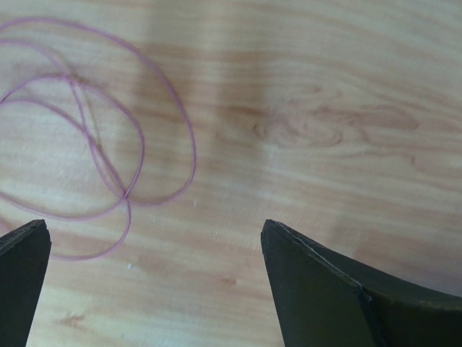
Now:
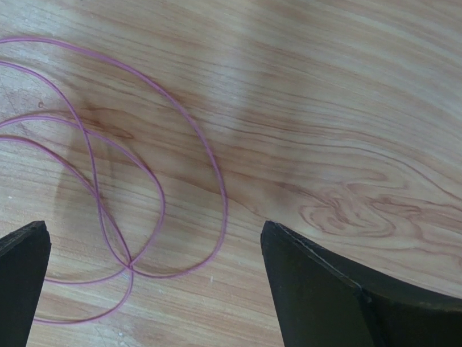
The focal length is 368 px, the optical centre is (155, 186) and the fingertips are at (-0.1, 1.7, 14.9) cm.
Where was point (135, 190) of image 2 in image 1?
[118, 130]
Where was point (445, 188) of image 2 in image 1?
[374, 91]
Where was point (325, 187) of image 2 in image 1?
[270, 105]
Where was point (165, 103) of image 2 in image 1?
[126, 55]
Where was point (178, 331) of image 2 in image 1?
[176, 258]
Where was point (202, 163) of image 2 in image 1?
[164, 99]
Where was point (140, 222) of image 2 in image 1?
[126, 157]
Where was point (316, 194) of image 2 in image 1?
[264, 113]
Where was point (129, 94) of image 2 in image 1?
[99, 52]
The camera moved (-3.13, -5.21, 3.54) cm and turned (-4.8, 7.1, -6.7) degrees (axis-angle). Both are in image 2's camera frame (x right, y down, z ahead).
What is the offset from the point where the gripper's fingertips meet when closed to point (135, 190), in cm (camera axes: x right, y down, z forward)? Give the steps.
In image 1: (118, 130)
Lens distortion: small
With the camera's turn undone = (118, 130) rotated by (4.8, -7.1, 6.7) degrees = (79, 90)
Shift in y = 90 - 190 = -100 px
Pixels from centre = 90 - 186 = -96 px
Depth = (focal length * move down - pixels from centre * move ahead) / shift = (368 * (-5.21) - (-96) * 3.54) / (-100) = (-1917.28 - (-339.84)) / (-100) = -1577.44 / (-100) = 15.8 cm
Right of the camera = (x - centre x) * depth / focal length = (135 - 155) * 15.8 / 368 = -0.9 cm
Down from the camera = (y - centre y) * depth / focal length = (190 - 186) * 15.8 / 368 = 0.2 cm
From the fingertips = (right, down, depth) - fingertips = (-0.9, 0.2, 15.8) - (-0.1, 1.7, 14.9) = (-0.8, -1.5, 0.9) cm
If I closed now, would that point be between the fingertips? no
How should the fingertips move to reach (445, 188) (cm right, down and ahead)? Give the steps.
In image 1: (374, 91)
Lens distortion: small
With the camera's turn undone = (374, 91) rotated by (4.8, -7.1, 6.7) degrees = (331, 87)
Shift in x = 331 - 445 = -114 px
Pixels from centre = 331 - 155 = 176 px
Depth = (focal length * move right - pixels from centre * move ahead) / shift = (368 * (-3.13) - 176 * 3.54) / (-114) = (-1151.84 - 623.04) / (-114) = -1774.88 / (-114) = 15.6 cm
Right of the camera: about 12.5 cm
Down from the camera: about 0.1 cm
From the fingertips = (right, down, depth) - fingertips = (12.5, 0.1, 15.6) - (-0.1, 1.7, 14.9) = (12.6, -1.6, 0.7) cm
If I closed now, would that point be between the fingertips? no
